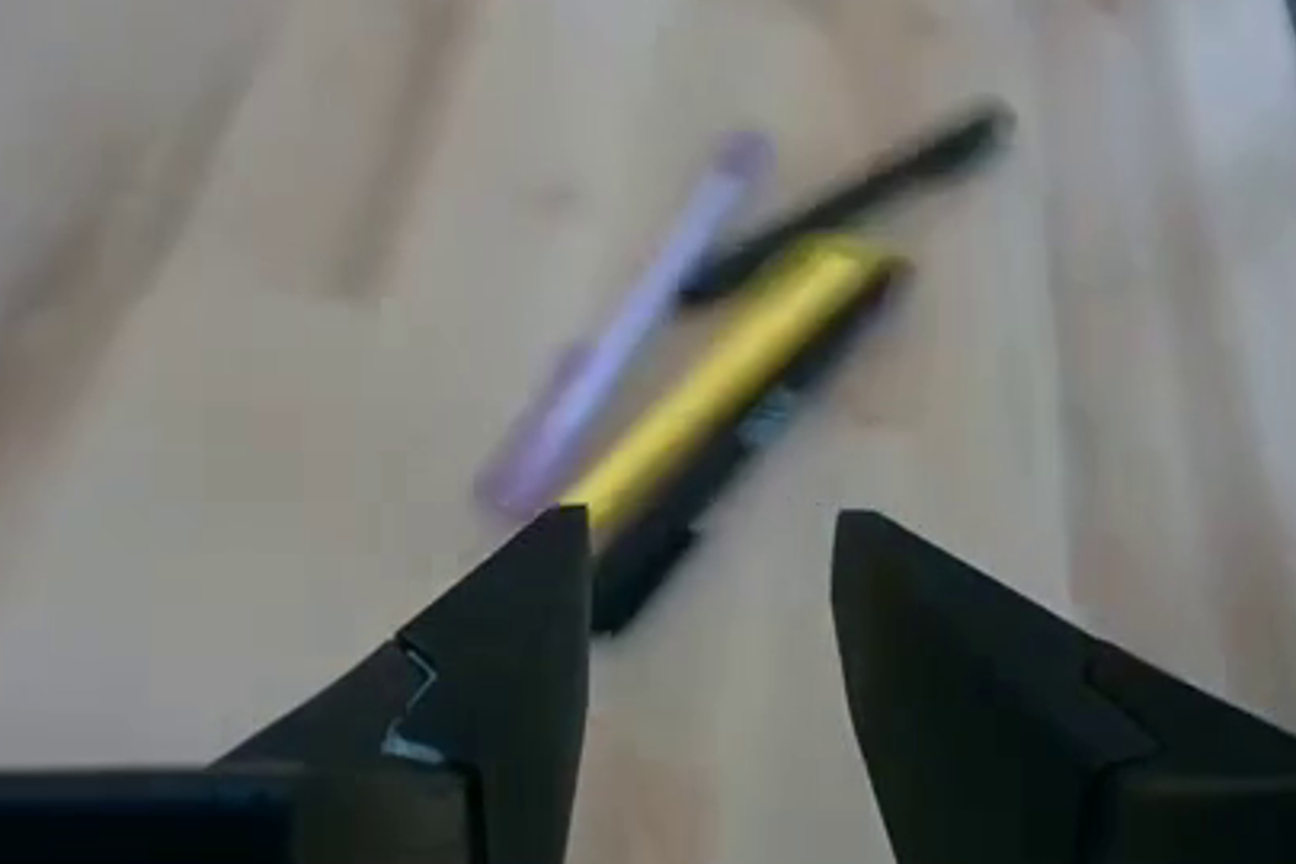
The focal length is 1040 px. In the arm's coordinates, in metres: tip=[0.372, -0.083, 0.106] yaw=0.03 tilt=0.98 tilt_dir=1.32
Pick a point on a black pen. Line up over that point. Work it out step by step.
Black pen: pixel (955, 148)
Going straight down, the gripper lands at: (470, 750)
Offset right in the picture ~ 0.128 m
Offset up in the picture ~ 0.181 m
Picture right, in the arm's axes = (cos(yaw), sin(yaw)) = (cos(0.03), sin(0.03)) = (1.000, 0.030)
Picture up, in the arm's axes = (-sin(yaw), cos(yaw)) = (-0.030, 1.000)
Move = offset right * picture right + offset up * picture up = 0.128 * (1.000, 0.030) + 0.181 * (-0.030, 1.000) = (0.123, 0.185) m
Goal = tip + move = (0.372, -0.083) + (0.123, 0.185) = (0.495, 0.102) m
Distance to move = sqrt(0.123**2 + 0.185**2) = 0.222 m
Already lined up (within 0.02 m)? 0.222 >= 0.02, so no
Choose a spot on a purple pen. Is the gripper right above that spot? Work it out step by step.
Purple pen: pixel (529, 468)
Going straight down, the gripper lands at: (470, 750)
Offset right in the picture ~ 0.007 m
Offset up in the picture ~ 0.056 m
Picture right, in the arm's axes = (cos(yaw), sin(yaw)) = (cos(0.03), sin(0.03)) = (1.000, 0.030)
Picture up, in the arm's axes = (-sin(yaw), cos(yaw)) = (-0.030, 1.000)
Move = offset right * picture right + offset up * picture up = 0.007 * (1.000, 0.030) + 0.056 * (-0.030, 1.000) = (0.005, 0.056) m
Goal = tip + move = (0.372, -0.083) + (0.005, 0.056) = (0.377, -0.027) m
Distance to move = sqrt(0.005**2 + 0.056**2) = 0.056 m
Lined up (within 0.02 m)? 0.056 >= 0.02, so no
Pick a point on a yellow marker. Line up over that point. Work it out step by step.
Yellow marker: pixel (836, 264)
Going straight down, the gripper lands at: (470, 750)
Offset right in the picture ~ 0.078 m
Offset up in the picture ~ 0.120 m
Picture right, in the arm's axes = (cos(yaw), sin(yaw)) = (cos(0.03), sin(0.03)) = (1.000, 0.030)
Picture up, in the arm's axes = (-sin(yaw), cos(yaw)) = (-0.030, 1.000)
Move = offset right * picture right + offset up * picture up = 0.078 * (1.000, 0.030) + 0.120 * (-0.030, 1.000) = (0.074, 0.122) m
Goal = tip + move = (0.372, -0.083) + (0.074, 0.122) = (0.446, 0.039) m
Distance to move = sqrt(0.074**2 + 0.122**2) = 0.143 m
Already lined up (within 0.02 m)? 0.143 >= 0.02, so no
